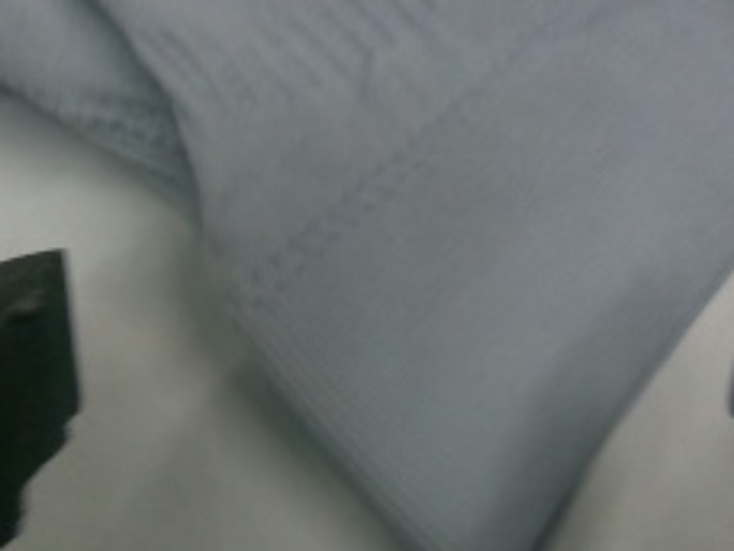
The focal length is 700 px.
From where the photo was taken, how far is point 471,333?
12.7cm

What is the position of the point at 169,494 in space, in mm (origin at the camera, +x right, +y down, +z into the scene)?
(-32, 36, 114)

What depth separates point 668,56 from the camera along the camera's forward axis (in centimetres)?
15.4

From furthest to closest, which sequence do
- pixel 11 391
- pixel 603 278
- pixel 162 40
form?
pixel 603 278 > pixel 162 40 > pixel 11 391

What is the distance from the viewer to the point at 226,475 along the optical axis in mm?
116

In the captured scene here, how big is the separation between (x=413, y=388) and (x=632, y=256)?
0.166 feet

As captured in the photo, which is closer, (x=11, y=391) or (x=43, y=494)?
(x=11, y=391)

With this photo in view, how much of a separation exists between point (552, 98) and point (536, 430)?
0.068m

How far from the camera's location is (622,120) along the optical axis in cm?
14.7

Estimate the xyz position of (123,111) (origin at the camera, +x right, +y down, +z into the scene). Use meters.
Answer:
(-0.042, -0.028, 0.117)

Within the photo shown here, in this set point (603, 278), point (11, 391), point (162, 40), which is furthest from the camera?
point (603, 278)

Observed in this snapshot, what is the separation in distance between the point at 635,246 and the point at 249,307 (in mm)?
75

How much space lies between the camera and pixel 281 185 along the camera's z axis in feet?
0.393

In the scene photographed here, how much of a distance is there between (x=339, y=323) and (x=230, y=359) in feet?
0.068

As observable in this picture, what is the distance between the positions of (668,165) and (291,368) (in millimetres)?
88

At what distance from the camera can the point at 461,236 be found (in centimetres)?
13.2

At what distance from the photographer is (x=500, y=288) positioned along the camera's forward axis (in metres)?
0.131

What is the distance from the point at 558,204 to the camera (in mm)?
138

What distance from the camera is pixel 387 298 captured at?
0.125m

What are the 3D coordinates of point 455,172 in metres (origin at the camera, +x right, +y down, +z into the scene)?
(0.017, -0.020, 0.134)

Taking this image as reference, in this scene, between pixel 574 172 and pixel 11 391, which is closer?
pixel 11 391

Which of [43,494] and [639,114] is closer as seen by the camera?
[43,494]
